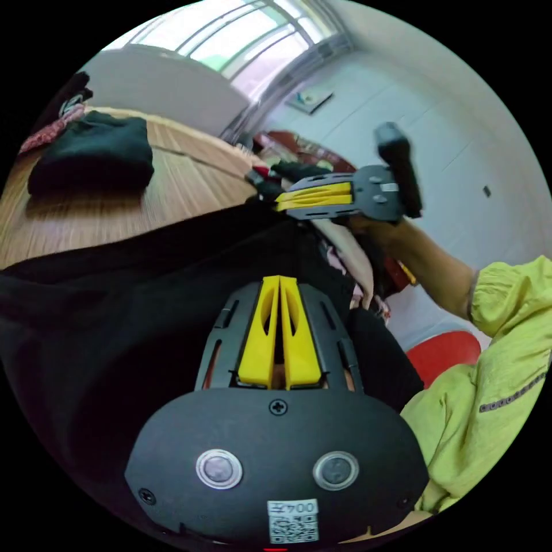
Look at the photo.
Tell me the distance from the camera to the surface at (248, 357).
6.8 centimetres, roughly.
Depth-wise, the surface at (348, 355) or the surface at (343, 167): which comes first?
I'd say the surface at (348, 355).
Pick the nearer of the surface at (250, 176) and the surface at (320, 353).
The nearer one is the surface at (320, 353).
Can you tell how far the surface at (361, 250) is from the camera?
Maybe 72.7 centimetres.
